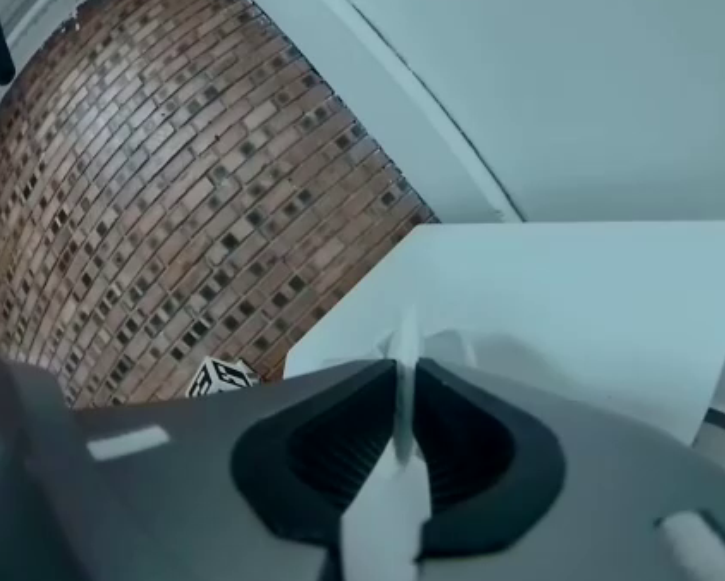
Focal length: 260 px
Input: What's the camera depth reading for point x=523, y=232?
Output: Approximately 14.1 in
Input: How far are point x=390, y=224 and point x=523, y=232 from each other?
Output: Approximately 21.9 in
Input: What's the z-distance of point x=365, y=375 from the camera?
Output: Approximately 4.0 in
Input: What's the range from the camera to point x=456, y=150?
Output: Approximately 17.2 in
